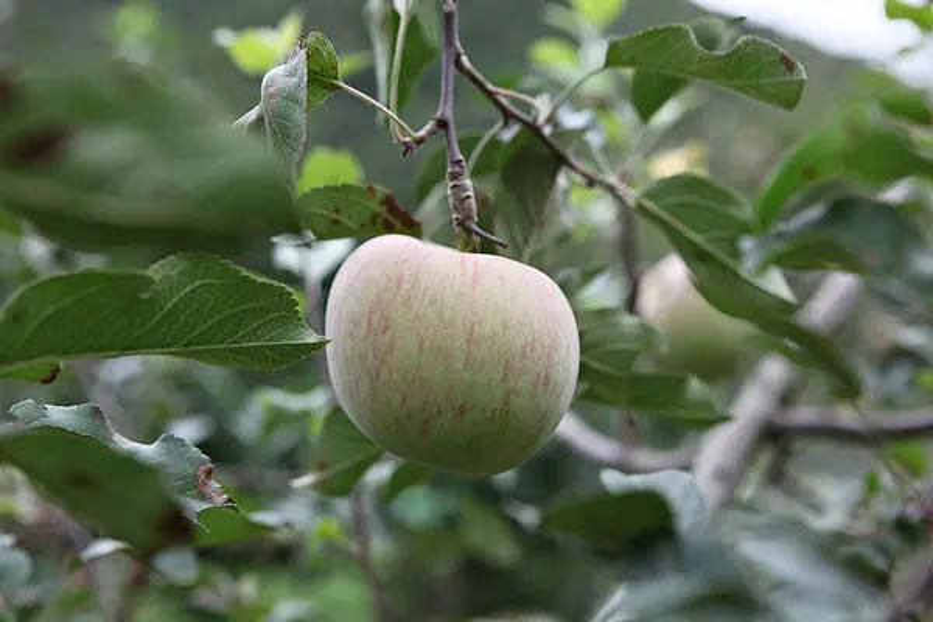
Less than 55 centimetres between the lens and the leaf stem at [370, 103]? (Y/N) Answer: Y
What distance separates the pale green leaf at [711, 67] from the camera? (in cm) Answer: 45.6
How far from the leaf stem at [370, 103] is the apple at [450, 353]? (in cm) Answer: 8.4
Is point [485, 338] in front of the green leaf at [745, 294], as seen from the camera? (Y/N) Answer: Y
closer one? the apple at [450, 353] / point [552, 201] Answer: apple at [450, 353]
